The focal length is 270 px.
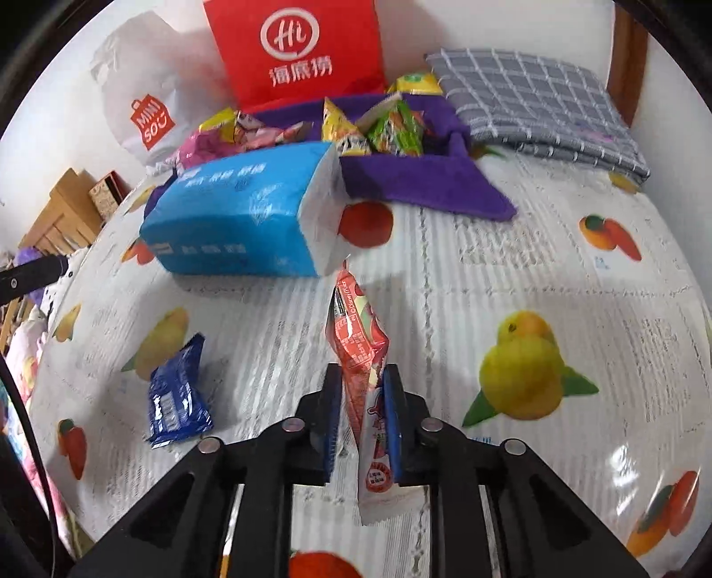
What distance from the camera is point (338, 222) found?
19.8 centimetres

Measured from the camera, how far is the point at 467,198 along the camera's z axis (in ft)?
0.60

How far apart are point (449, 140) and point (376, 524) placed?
0.29 metres

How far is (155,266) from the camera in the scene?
21.8 cm

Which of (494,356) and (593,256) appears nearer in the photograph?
(494,356)

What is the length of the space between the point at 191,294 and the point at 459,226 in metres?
0.21

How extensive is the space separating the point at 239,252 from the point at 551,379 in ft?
0.67

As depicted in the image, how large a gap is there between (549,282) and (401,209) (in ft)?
0.40

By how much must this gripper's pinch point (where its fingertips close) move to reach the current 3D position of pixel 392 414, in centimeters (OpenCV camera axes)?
(0.9, 0.1, -4.3)

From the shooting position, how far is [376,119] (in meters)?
0.21

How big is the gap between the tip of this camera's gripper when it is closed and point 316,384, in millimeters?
27

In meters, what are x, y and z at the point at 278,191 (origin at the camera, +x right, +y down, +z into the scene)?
(-0.047, -0.063, 0.140)

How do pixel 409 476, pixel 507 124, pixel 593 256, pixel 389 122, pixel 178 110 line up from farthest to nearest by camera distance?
pixel 178 110, pixel 507 124, pixel 389 122, pixel 593 256, pixel 409 476

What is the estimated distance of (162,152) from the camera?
13.24 inches

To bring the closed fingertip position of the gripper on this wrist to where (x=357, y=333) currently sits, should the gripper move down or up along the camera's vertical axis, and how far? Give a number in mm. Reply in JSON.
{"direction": "up", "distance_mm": 23}

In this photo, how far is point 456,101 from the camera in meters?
0.25

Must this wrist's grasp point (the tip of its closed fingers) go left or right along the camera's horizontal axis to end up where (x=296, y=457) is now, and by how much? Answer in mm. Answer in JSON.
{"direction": "left", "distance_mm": 20}

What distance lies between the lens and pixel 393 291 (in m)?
0.17

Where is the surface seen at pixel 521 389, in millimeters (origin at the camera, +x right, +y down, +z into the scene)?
(83, 45, 120)

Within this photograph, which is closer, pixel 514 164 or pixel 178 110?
pixel 514 164

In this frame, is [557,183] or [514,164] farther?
[514,164]

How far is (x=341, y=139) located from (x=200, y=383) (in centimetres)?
21.7

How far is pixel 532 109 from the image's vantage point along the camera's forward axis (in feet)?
0.80

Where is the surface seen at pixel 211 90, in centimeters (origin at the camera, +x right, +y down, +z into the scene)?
(-24.3, -34.5, 29.2)

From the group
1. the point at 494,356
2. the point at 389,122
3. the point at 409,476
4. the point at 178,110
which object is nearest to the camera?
the point at 409,476

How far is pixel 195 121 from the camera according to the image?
1.013 feet

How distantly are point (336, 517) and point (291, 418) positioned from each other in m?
0.07
